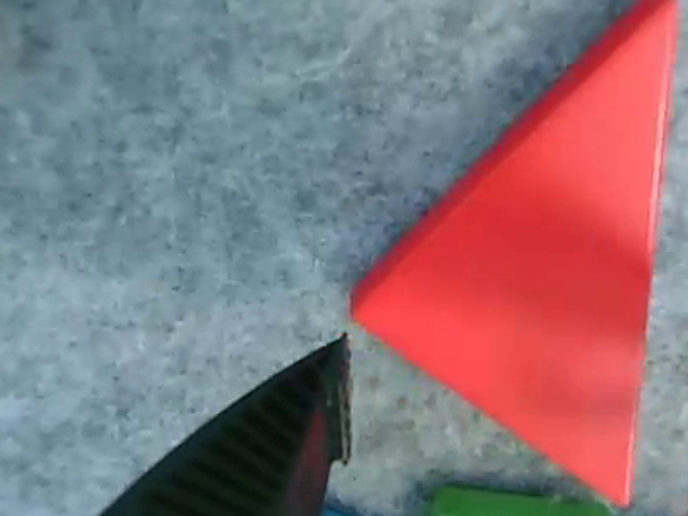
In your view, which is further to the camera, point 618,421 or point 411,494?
point 411,494

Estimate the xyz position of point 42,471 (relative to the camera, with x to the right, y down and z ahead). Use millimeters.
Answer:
(-60, 43, 156)

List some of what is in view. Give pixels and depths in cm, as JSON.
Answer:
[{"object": "red triangle", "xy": [549, 293], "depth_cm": 11.8}]

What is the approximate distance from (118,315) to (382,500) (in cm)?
6.4

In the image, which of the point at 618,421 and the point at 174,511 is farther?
the point at 618,421

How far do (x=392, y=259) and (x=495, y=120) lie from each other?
27 mm

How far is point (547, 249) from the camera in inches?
4.48

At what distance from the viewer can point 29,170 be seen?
4.85 inches

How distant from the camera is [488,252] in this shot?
0.377 feet

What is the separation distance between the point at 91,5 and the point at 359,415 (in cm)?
8.3

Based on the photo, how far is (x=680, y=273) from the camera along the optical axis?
0.124 m

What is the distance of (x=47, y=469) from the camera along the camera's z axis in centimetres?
15.6

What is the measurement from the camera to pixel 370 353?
0.447 ft

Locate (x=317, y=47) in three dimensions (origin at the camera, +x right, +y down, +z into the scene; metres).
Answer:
(-0.004, -0.030, 0.110)

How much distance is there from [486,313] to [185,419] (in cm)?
6.3

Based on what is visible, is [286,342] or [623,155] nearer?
[623,155]

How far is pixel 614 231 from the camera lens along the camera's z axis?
11.1 cm

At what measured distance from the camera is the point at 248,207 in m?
0.123
